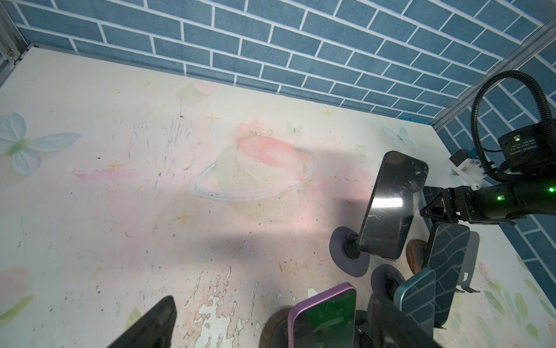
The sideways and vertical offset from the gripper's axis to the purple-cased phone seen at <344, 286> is 7 cm right and 7 cm down.
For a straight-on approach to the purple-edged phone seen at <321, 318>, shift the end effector 5 cm right and 8 cm down.
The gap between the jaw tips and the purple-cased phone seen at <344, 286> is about 11 cm.
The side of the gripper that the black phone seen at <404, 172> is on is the right.
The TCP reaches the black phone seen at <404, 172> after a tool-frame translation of 20 cm right, 2 cm down and 21 cm forward.
